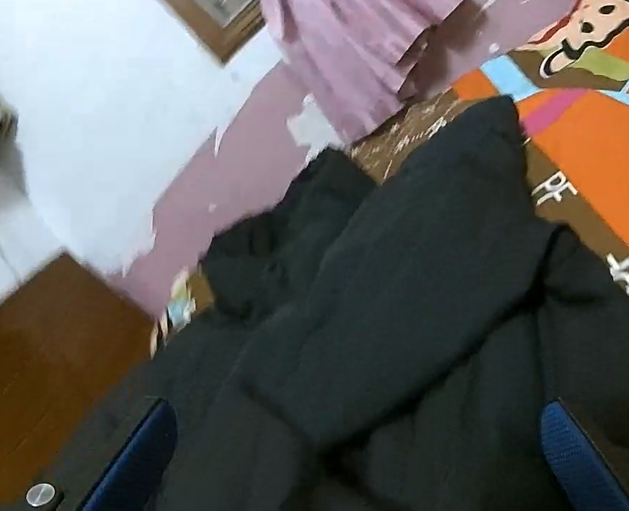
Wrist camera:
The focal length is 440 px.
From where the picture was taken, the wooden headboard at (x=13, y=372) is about 0.961 m away.
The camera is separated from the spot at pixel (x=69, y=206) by 1.384 m.
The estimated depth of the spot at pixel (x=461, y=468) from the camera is 0.123 m.
